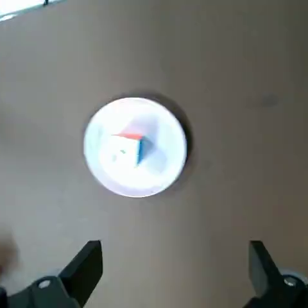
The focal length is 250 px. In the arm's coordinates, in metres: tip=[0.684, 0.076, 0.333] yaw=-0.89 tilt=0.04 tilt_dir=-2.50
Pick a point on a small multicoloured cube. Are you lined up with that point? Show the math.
Small multicoloured cube: at (130, 148)
Going straight down, the gripper lands at: (187, 157)
Error right in the image ≈ -0.097 m
Error up in the image ≈ 0.025 m
Image right, in the arm's axes = (cos(yaw), sin(yaw)) = (cos(-0.89), sin(-0.89)) = (0.629, -0.777)
Image up, in the arm's axes = (-sin(yaw), cos(yaw)) = (0.777, 0.629)
Move = error right × image right + error up × image up = -0.097 × (0.629, -0.777) + 0.025 × (0.777, 0.629) = (-0.042, 0.091) m
Goal = tip + move = (0.684, 0.076) + (-0.042, 0.091) = (0.642, 0.167) m
Distance to move = √((-0.042)² + 0.091²) = 0.100 m
Lined up (within 0.02 m)? 0.100 ≥ 0.02, so no
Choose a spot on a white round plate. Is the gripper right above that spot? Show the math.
White round plate: at (165, 170)
Going straight down, the gripper lands at: (187, 157)
Error right in the image ≈ -0.043 m
Error up in the image ≈ -0.023 m
Image right, in the arm's axes = (cos(yaw), sin(yaw)) = (cos(-0.89), sin(-0.89)) = (0.629, -0.777)
Image up, in the arm's axes = (-sin(yaw), cos(yaw)) = (0.777, 0.629)
Move = error right × image right + error up × image up = -0.043 × (0.629, -0.777) + (-0.023) × (0.777, 0.629) = (-0.045, 0.019) m
Goal = tip + move = (0.684, 0.076) + (-0.045, 0.019) = (0.639, 0.095) m
Distance to move = √((-0.045)² + 0.019²) = 0.049 m
Lined up (within 0.02 m)? 0.049 ≥ 0.02, so no
